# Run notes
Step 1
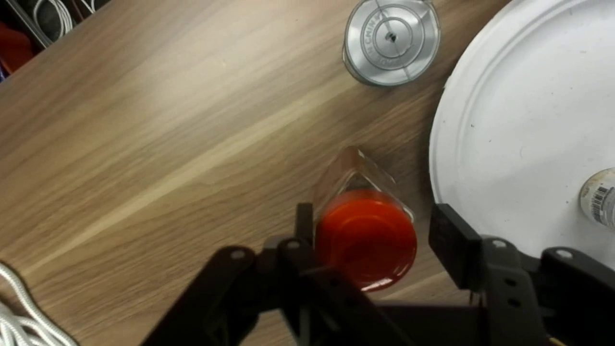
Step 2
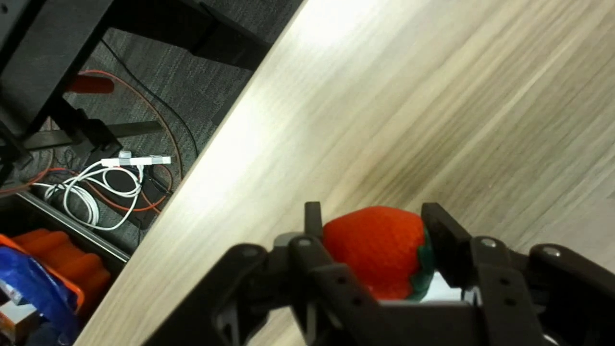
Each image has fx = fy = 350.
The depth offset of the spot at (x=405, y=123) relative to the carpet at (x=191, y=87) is -110.3 centimeters.
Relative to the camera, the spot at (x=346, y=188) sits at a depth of 22.2 centimeters.
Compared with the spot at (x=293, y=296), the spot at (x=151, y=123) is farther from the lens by 37.6 centimeters.
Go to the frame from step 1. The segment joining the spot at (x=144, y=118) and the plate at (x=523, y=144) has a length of 26.3 centimeters.
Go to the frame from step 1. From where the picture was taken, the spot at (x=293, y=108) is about 24.4 centimeters away.
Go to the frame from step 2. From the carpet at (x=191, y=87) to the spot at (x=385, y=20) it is 123.6 centimeters.
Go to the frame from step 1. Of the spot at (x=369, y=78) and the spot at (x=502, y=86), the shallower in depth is the spot at (x=369, y=78).
